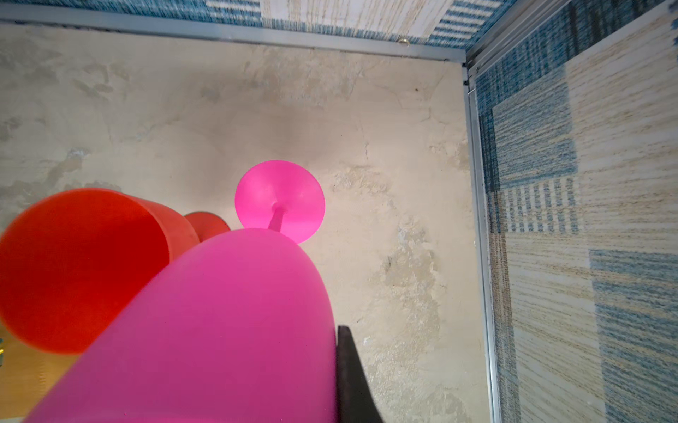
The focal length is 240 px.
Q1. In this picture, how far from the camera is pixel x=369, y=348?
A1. Around 32 cm.

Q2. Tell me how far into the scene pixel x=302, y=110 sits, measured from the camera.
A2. I'd say 33 cm.

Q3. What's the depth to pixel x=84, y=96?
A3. It's 28 cm away.

